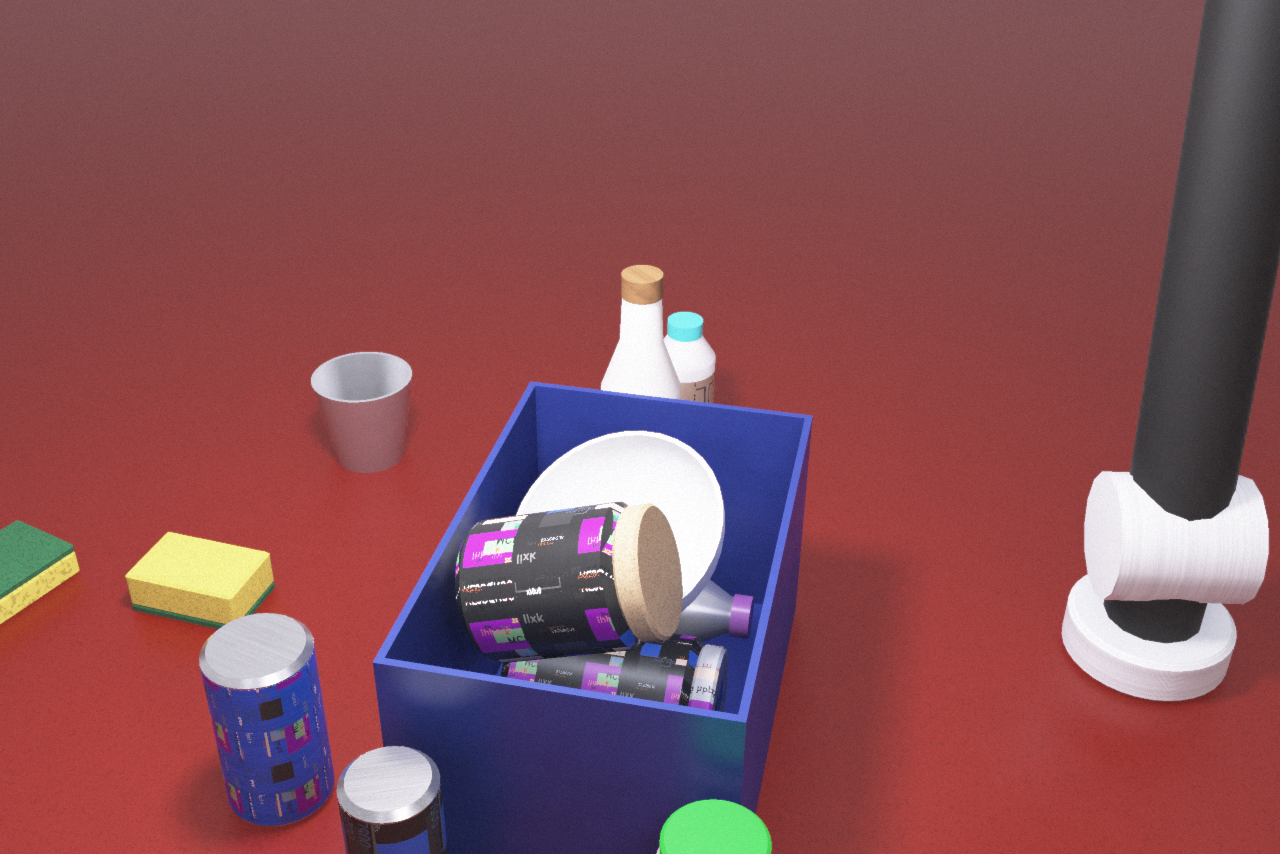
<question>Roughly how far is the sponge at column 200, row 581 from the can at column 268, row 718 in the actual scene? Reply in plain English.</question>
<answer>The sponge at column 200, row 581 and the can at column 268, row 718 are 23.1cm apart.</answer>
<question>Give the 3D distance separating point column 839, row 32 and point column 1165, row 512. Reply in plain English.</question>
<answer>Measured point to point, point column 839, row 32 and point column 1165, row 512 are 151.6cm apart.</answer>
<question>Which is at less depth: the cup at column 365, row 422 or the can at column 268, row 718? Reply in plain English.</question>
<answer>From the camera's viewpoint, the closer of the cup at column 365, row 422 and the can at column 268, row 718 is the can.</answer>
